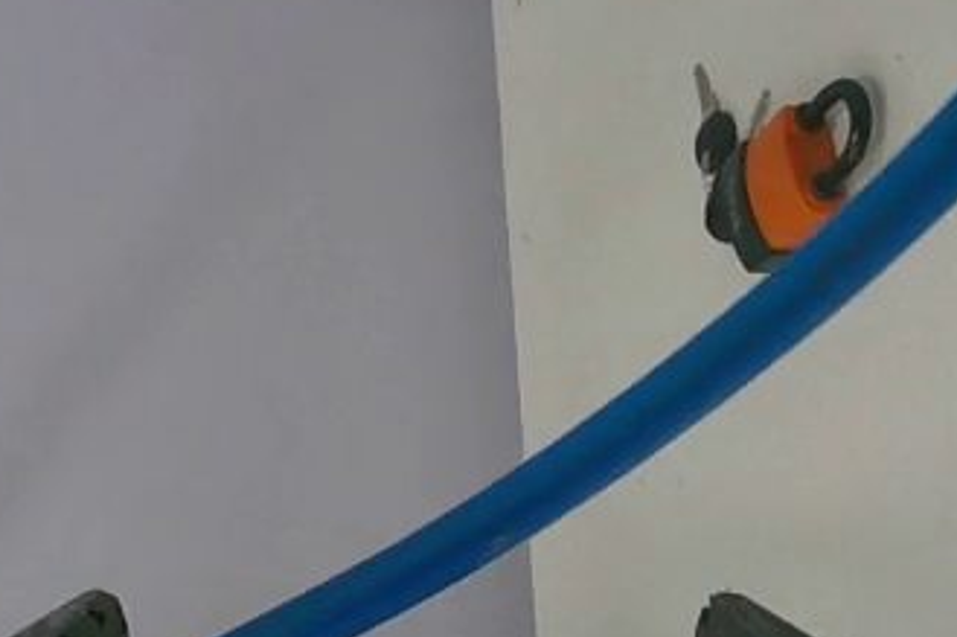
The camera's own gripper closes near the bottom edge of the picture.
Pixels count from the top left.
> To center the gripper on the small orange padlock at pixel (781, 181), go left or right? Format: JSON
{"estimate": "right"}
